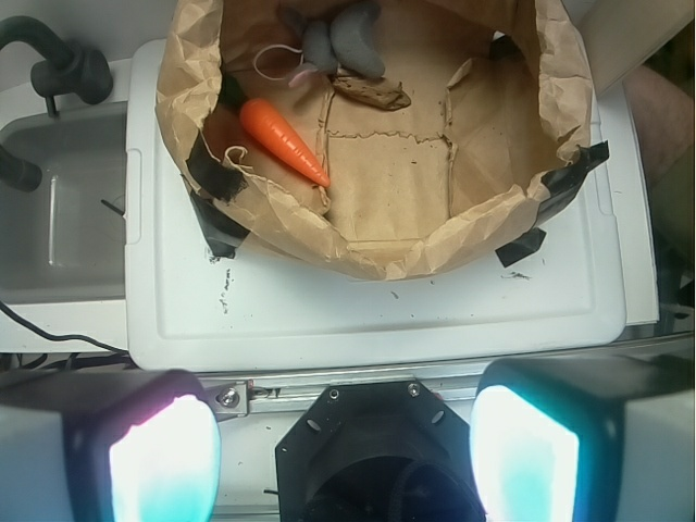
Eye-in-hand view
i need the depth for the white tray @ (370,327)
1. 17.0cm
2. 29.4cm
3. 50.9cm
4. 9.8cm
2
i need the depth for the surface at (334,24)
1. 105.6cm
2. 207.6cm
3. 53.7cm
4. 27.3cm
4
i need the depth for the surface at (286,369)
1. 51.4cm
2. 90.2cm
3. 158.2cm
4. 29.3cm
4
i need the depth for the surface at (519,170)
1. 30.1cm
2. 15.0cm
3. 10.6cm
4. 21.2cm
1
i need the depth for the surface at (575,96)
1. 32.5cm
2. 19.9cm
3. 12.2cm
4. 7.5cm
2
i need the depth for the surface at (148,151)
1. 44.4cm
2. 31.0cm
2
